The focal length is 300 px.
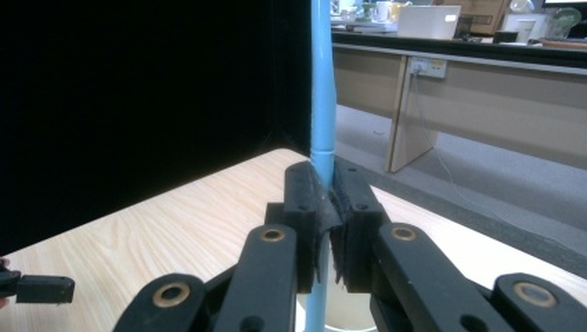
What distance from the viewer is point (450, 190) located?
207.0cm

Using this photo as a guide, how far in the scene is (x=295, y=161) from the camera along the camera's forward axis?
0.599 metres

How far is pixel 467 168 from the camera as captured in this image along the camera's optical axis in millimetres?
2315

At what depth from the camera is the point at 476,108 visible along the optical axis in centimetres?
159.1

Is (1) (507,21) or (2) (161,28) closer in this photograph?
(2) (161,28)

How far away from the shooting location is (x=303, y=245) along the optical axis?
0.255 ft

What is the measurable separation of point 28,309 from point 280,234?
380 millimetres

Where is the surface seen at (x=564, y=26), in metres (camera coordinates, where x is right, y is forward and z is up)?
(1.480, 1.635, 0.758)

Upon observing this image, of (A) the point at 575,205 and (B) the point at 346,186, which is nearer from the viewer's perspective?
(B) the point at 346,186

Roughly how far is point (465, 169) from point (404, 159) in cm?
46.5

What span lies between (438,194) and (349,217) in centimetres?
223.5

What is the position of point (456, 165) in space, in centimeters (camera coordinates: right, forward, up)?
(128.9, 236.6, 0.3)

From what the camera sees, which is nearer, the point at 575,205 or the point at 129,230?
the point at 129,230

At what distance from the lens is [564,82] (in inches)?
50.49

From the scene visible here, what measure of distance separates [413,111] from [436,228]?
5.381 feet

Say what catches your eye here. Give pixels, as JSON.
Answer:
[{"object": "blue handle", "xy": [321, 104]}]

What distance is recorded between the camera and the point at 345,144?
2.972 metres

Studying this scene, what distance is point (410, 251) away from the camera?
2.48 inches
